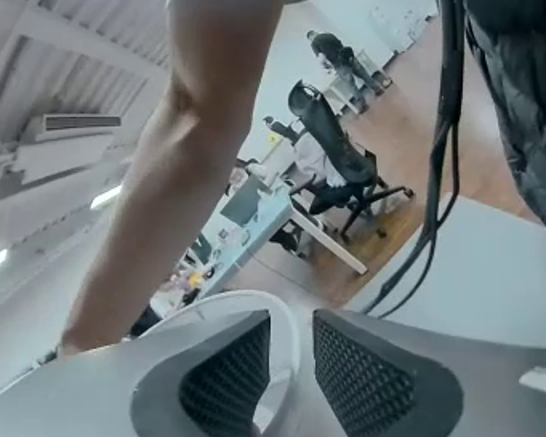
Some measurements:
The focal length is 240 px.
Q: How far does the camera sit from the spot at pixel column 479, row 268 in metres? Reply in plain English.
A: In camera coordinates, the spot at pixel column 479, row 268 has a depth of 0.33 m.
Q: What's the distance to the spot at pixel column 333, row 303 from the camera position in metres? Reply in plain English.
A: The spot at pixel column 333, row 303 is at a depth of 1.69 m.
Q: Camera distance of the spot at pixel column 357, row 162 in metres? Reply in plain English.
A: From the lens, the spot at pixel column 357, row 162 is about 1.52 m away.
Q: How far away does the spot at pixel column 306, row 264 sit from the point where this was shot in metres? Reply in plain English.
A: From where the picture was taken, the spot at pixel column 306, row 264 is about 2.30 m away.
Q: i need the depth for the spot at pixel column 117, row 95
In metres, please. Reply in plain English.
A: The spot at pixel column 117, row 95 appears at a camera distance of 2.70 m.
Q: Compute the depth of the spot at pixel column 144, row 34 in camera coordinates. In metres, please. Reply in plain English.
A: In camera coordinates, the spot at pixel column 144, row 34 has a depth of 2.20 m.
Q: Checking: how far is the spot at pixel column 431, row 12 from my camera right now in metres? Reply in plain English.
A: The camera is separated from the spot at pixel column 431, row 12 by 3.51 m.
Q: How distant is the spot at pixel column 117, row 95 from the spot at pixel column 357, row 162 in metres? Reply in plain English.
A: As the crow flies, the spot at pixel column 357, row 162 to the spot at pixel column 117, row 95 is 3.19 m.
